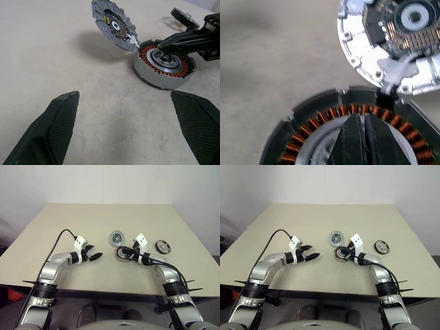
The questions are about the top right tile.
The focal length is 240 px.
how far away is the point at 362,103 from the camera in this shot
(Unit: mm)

The point at 362,103 sits about 117 mm away.

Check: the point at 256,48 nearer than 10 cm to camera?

no

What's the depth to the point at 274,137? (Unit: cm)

Somewhere near 11.6 cm.

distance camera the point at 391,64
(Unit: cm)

It's about 12.2 cm away.

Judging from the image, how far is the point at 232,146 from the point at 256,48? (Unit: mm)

I'd say 83 mm.

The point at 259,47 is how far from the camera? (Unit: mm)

It's 195 mm away.

